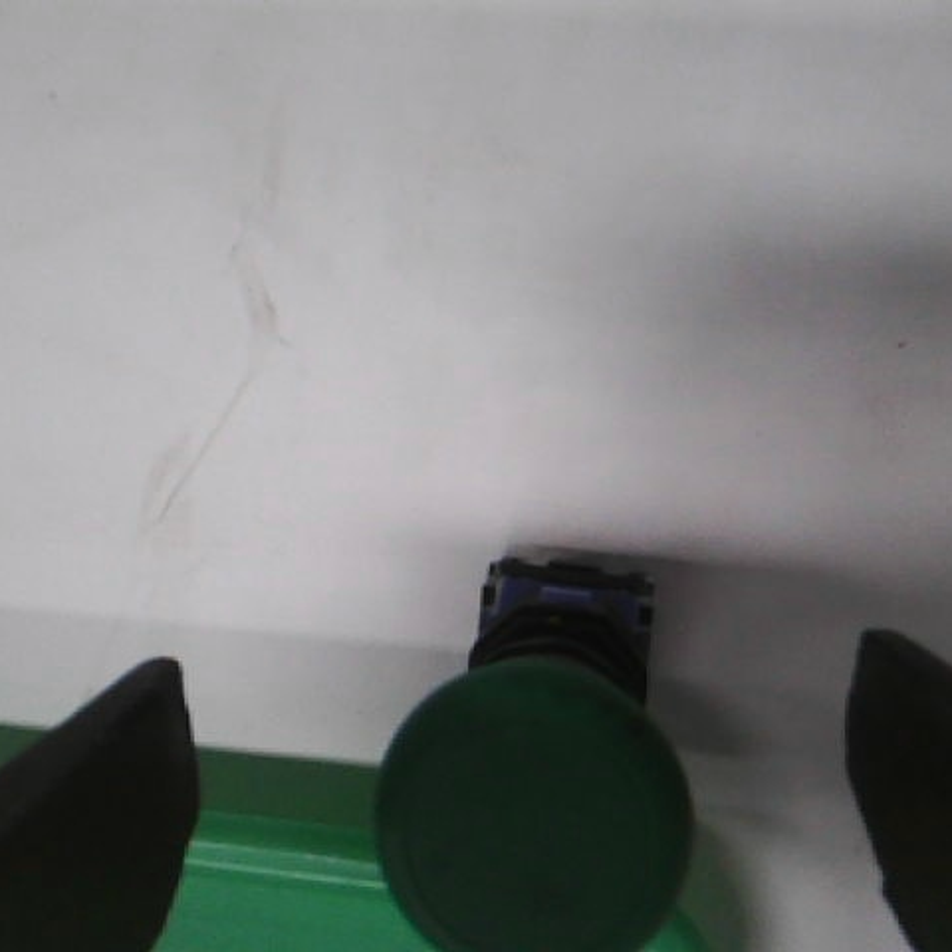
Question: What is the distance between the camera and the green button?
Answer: approx. 4.8 inches

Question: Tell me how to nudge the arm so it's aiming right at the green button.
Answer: right by 0.0 inches / down by 0.6 inches

